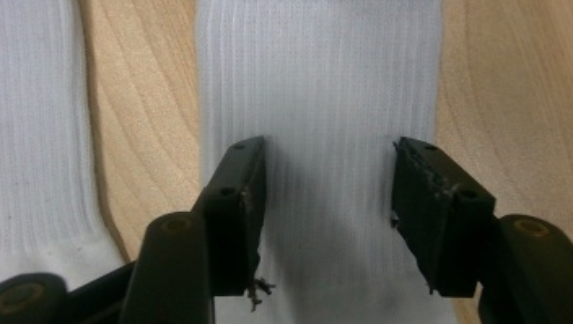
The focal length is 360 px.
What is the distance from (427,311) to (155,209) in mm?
94

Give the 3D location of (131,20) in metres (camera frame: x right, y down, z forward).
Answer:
(-0.046, -0.042, 0.105)

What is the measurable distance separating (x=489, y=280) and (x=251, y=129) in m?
0.072

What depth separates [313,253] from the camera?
0.372 feet

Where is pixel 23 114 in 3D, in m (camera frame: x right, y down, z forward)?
(-0.079, -0.014, 0.107)

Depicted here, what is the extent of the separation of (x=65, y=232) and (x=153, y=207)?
0.091ft

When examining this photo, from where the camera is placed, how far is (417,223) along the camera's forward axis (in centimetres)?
8.1

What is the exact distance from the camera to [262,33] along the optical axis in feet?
0.340

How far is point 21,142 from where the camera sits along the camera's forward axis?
108 mm

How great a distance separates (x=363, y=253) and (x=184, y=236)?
6.6cm

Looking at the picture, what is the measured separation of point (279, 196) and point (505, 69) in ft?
0.258

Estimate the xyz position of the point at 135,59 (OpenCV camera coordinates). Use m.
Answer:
(-0.045, -0.031, 0.106)

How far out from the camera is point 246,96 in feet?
0.350

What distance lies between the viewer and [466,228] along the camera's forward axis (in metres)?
0.069

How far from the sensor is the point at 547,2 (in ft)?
0.329

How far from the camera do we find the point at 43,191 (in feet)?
0.362

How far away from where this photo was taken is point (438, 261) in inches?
2.84

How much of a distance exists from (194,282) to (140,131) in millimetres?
67
